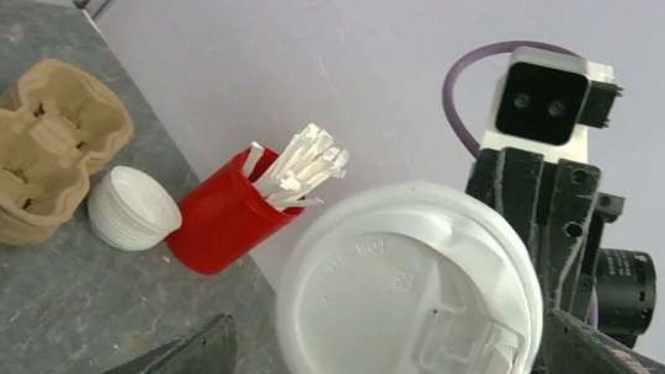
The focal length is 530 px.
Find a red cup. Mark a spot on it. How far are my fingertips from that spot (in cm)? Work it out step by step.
Where the fingertips would meet: at (386, 325), depth ≈ 14.9 cm
Red cup: at (230, 219), depth ≈ 63.4 cm
Ahead = object depth - fingertip depth = 63.4 - 14.9 = 48.5 cm
Right of the fingertips ≈ -19.2 cm
Down from the fingertips ≈ -6.5 cm
Total distance = √(ahead² + right² + down²) = √(48.5² + (-19.2)² + (-6.5)²) = 52.6 cm
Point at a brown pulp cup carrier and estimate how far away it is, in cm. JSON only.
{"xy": [10, 165], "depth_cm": 49.3}
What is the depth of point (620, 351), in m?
0.111
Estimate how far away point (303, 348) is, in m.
0.172
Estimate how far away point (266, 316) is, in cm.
75.7
